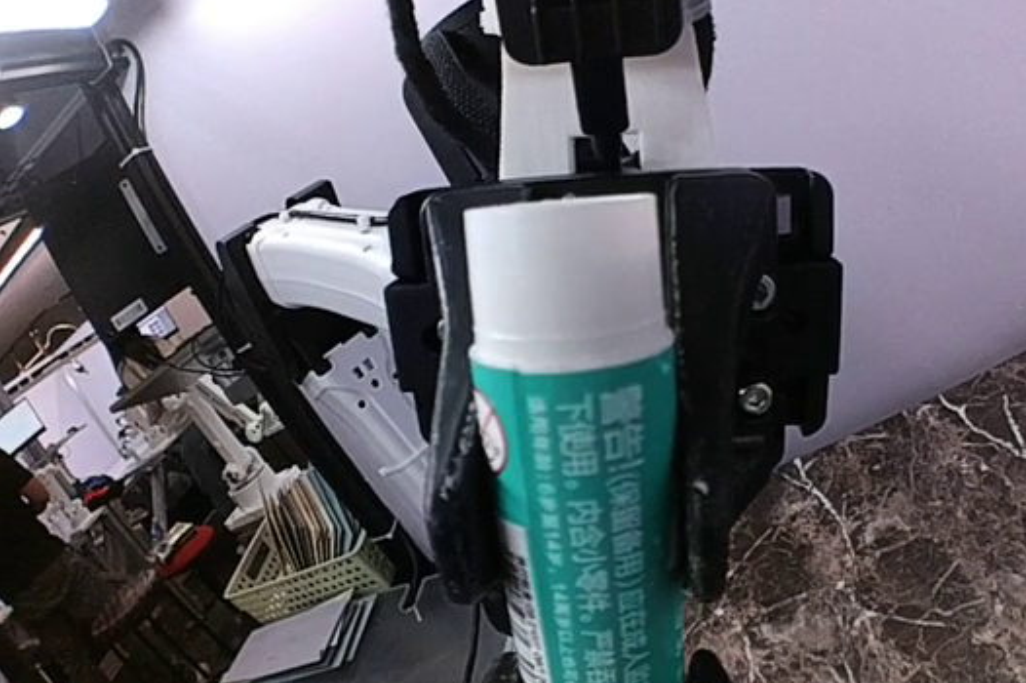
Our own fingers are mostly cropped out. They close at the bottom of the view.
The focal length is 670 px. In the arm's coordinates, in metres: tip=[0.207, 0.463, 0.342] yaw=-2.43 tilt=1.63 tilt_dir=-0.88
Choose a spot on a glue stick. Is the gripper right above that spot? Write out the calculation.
Glue stick: at (572, 356)
Spot straight below the gripper: (606, 678)
Offset right in the image ≈ 0.023 m, after correcting for the viewing angle (in raw pixels, the point is left of the landing spot)
Offset up in the image ≈ -0.008 m, after correcting for the viewing angle (in raw pixels, the point is above the landing spot)
Image right, in the arm's axes = (cos(yaw), sin(yaw)) = (cos(-2.43), sin(-2.43)) = (-0.757, -0.653)
Image up, in the arm's axes = (-sin(yaw), cos(yaw)) = (0.653, -0.757)
Move = offset right × image right + offset up × image up = 0.023 × (-0.757, -0.653) + (-0.008) × (0.653, -0.757) = (-0.023, -0.009) m
New position = tip + move = (0.207, 0.463) + (-0.023, -0.009) = (0.184, 0.454) m
Distance to move = √((-0.023)² + (-0.009)²) = 0.025 m
Lined up (within 0.02 m)? 0.025 ≥ 0.02, so no
